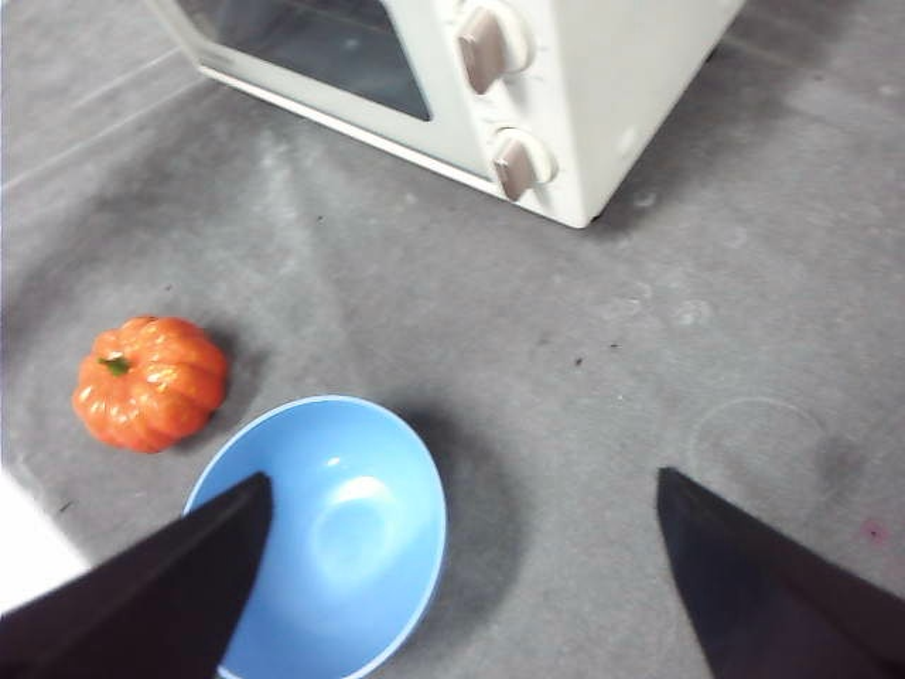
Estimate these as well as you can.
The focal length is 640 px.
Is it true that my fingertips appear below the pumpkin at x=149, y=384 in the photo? Yes
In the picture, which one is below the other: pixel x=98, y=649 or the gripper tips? Pixel x=98, y=649
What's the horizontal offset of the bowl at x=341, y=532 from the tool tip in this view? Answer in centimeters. Left: 6.7 cm
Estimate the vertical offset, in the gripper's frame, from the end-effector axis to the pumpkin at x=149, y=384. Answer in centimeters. Down: 8.5 cm
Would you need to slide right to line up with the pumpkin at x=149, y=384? No
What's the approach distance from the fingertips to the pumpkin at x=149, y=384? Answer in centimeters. About 22.8 cm
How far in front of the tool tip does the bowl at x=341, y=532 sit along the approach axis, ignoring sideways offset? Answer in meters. About 0.180 m
